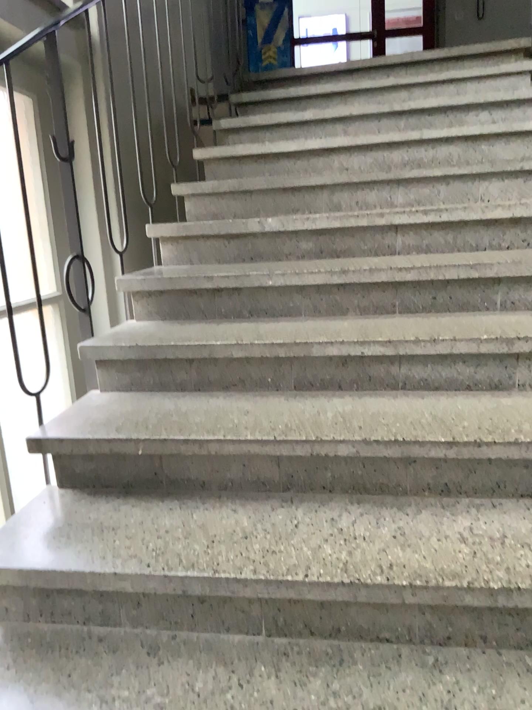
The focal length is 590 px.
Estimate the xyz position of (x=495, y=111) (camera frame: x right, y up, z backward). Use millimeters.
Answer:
(1016, 1037, -2592)

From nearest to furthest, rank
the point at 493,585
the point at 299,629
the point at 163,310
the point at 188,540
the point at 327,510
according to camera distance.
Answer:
the point at 493,585
the point at 299,629
the point at 188,540
the point at 327,510
the point at 163,310

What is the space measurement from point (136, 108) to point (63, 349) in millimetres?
1377

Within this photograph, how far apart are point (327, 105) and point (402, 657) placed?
106 inches

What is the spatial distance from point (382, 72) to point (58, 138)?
2.29 m

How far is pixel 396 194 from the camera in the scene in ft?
7.77

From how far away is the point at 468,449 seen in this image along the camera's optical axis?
1335mm

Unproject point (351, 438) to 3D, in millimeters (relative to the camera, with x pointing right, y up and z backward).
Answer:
(207, -216, -1401)

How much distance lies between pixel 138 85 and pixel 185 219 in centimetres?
113

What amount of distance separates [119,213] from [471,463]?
147 cm

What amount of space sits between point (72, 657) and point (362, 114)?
102 inches

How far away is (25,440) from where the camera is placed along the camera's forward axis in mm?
1562

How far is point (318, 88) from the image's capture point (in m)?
3.32

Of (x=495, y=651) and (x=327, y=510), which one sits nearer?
(x=495, y=651)

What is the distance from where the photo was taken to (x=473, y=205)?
217 cm

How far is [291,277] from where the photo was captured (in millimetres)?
1921

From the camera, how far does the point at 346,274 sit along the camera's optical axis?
6.20 feet

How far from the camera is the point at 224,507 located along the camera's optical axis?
1.44 meters

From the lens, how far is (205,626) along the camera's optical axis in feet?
4.01

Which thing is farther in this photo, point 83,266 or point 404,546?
point 83,266

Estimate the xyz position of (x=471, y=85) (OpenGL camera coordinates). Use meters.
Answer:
(1.02, 1.29, -2.92)

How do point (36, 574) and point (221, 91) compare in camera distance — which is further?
point (221, 91)

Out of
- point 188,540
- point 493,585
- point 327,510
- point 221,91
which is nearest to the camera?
point 493,585
